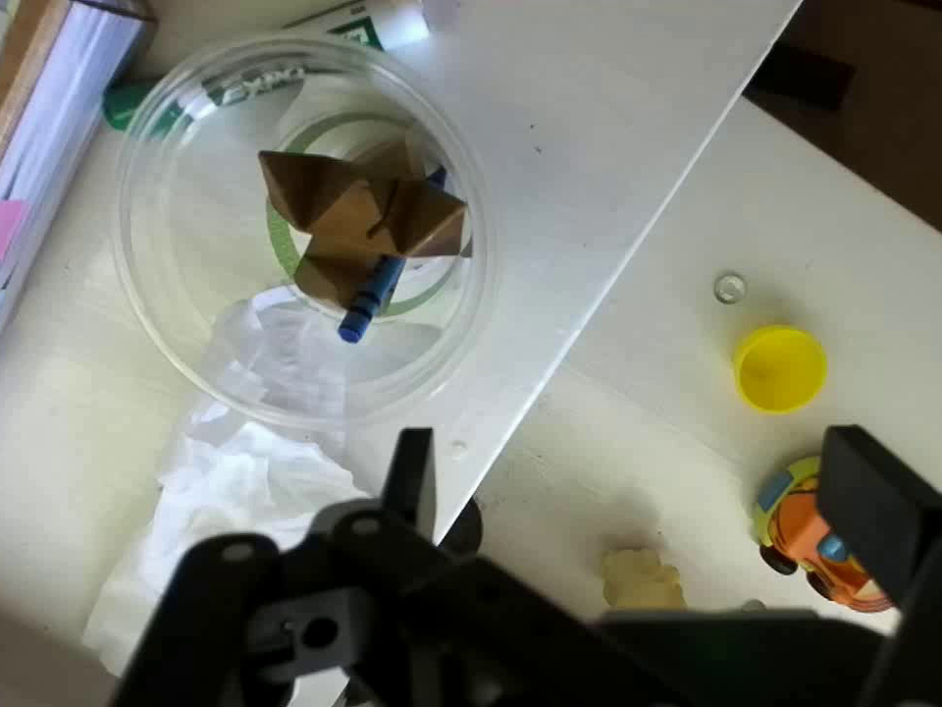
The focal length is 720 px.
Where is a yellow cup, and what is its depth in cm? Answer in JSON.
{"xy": [779, 371], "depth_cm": 51.6}
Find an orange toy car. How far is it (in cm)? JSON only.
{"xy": [807, 545], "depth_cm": 50.0}
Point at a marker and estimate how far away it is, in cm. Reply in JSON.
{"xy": [370, 27], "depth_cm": 25.5}
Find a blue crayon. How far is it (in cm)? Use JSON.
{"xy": [370, 301], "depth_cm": 23.6}
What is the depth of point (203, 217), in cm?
28.3
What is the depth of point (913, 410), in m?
0.526
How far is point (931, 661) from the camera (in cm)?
7.8
